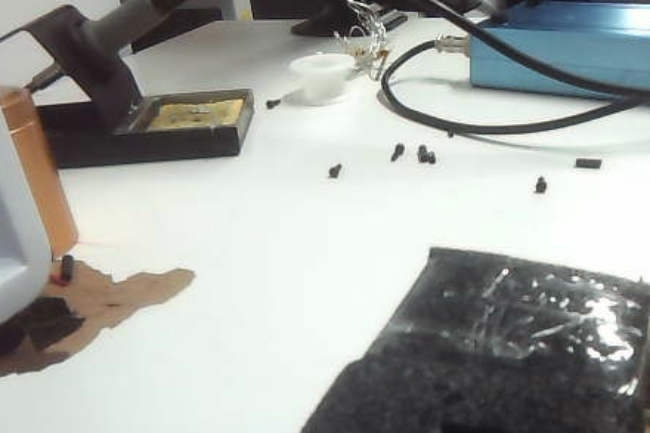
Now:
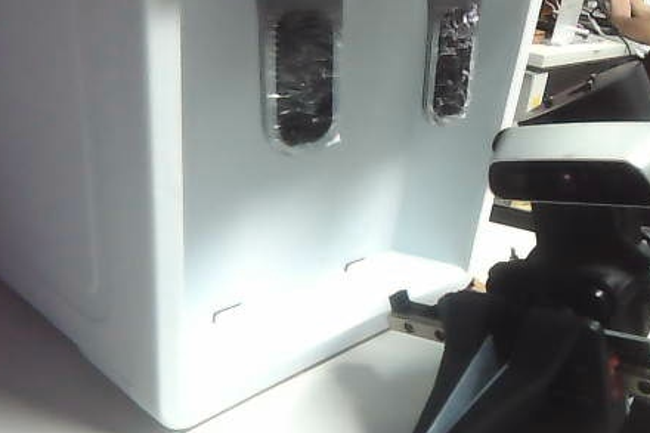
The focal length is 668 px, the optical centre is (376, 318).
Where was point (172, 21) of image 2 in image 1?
out of view
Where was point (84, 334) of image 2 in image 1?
out of view
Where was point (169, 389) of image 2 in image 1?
out of view
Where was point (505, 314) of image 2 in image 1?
out of view
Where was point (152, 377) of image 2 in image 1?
out of view
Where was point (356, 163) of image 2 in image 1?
out of view
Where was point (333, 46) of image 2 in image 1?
out of view
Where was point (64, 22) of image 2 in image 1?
out of view
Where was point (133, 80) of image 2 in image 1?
out of view
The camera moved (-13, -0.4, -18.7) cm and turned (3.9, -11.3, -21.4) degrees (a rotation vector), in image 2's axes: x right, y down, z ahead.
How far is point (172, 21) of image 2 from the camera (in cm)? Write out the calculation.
Same point in image 1: out of view, so can't triangulate
Depth by eye ≈ 21.8 cm
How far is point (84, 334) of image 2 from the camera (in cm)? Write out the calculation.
Same point in image 1: out of view, so can't triangulate
Depth by eye ≈ 33.6 cm
